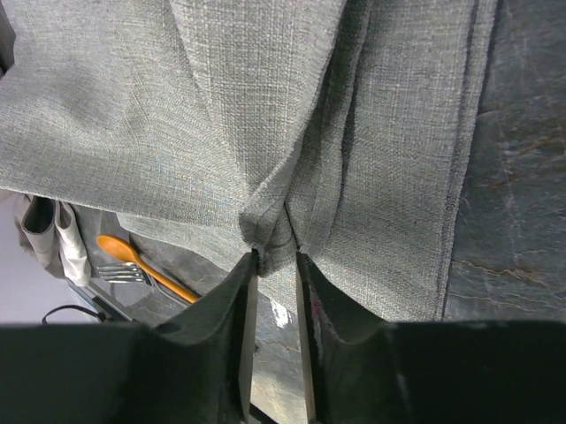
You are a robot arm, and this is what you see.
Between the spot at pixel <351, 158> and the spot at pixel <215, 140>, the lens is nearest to the spot at pixel <351, 158>.
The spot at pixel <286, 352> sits 23 centimeters from the camera.
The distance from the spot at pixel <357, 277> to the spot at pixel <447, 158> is 6 centimeters.
